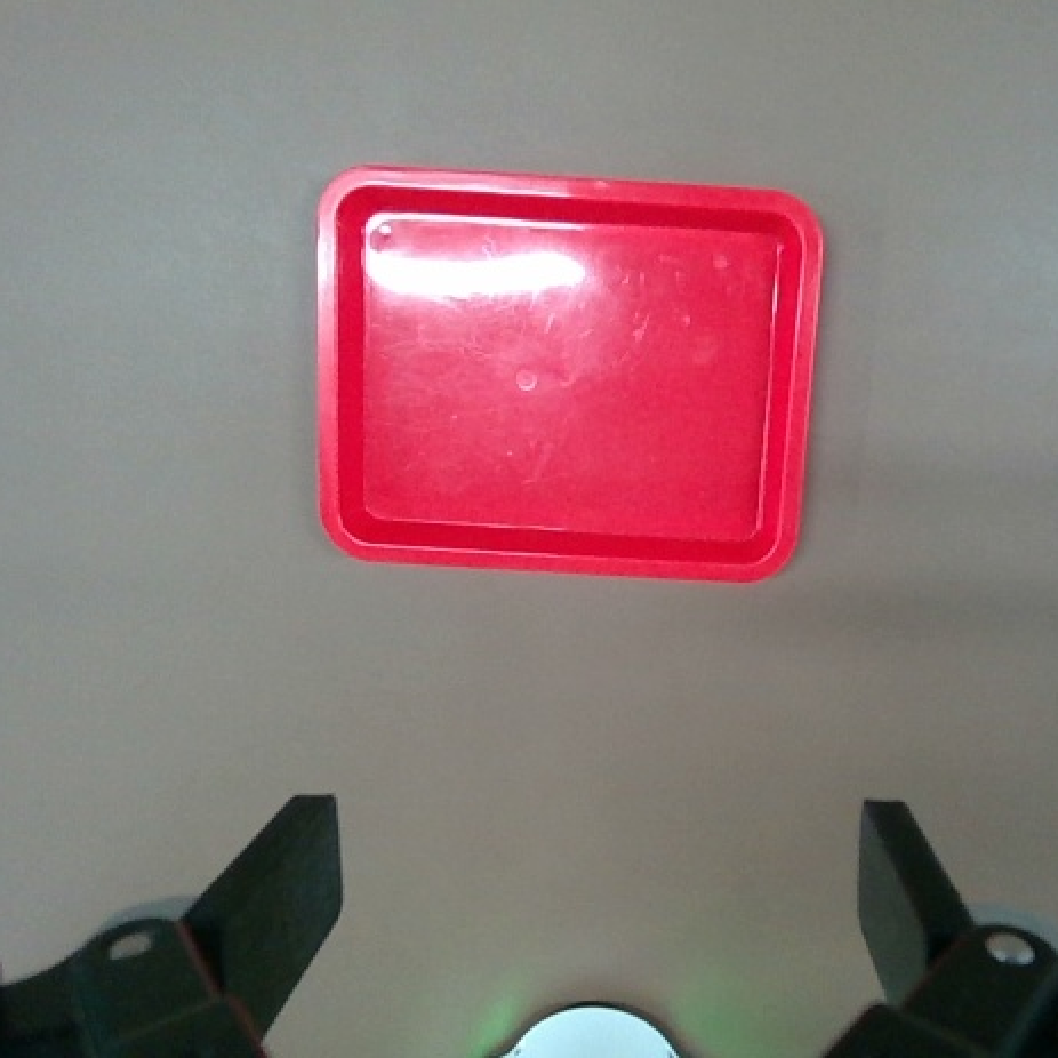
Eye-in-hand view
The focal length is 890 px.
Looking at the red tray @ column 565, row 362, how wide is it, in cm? 32.9 cm
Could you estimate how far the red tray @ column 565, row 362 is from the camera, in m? 0.621 m
